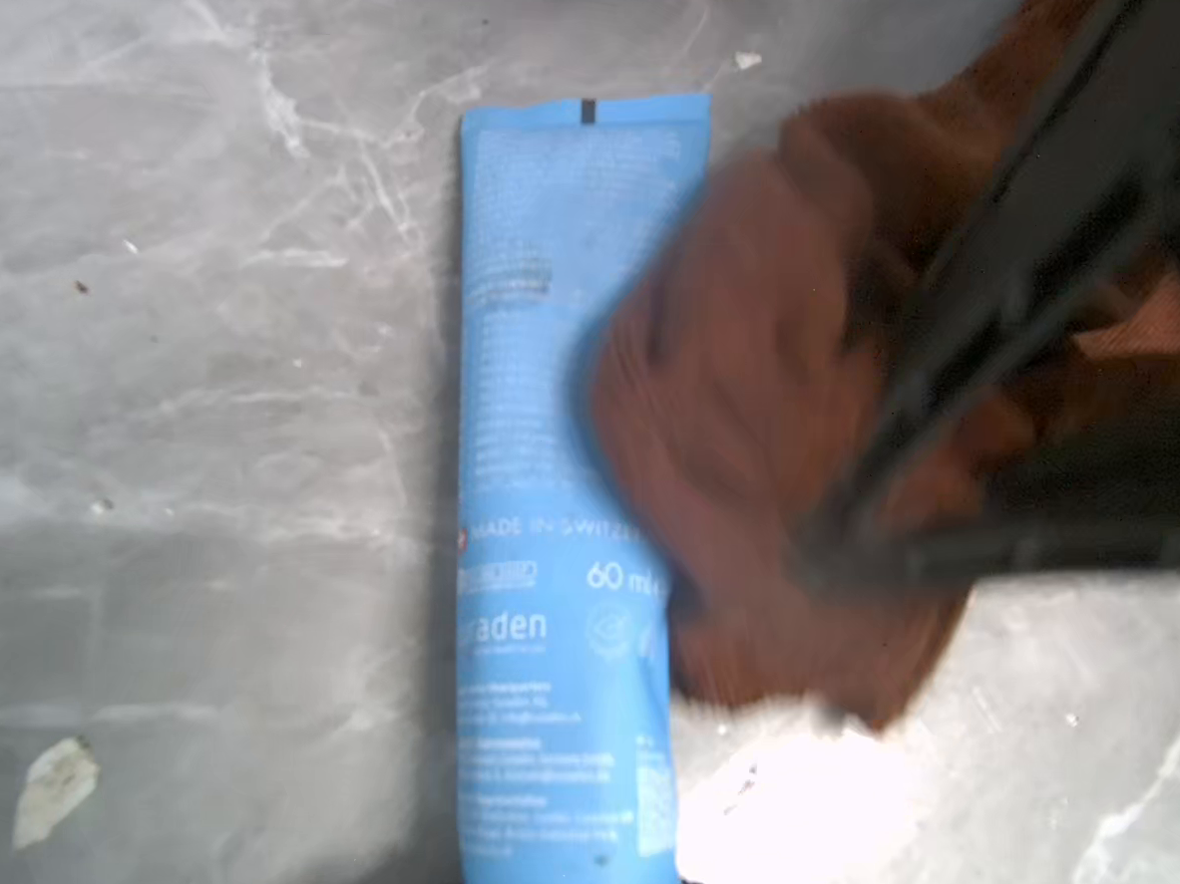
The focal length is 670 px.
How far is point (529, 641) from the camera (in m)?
0.09
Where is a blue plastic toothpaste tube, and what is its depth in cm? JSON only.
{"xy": [581, 172], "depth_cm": 10.7}
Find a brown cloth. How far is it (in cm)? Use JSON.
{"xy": [747, 351], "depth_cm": 9.5}
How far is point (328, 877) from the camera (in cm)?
9.6
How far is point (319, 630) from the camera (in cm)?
10.3
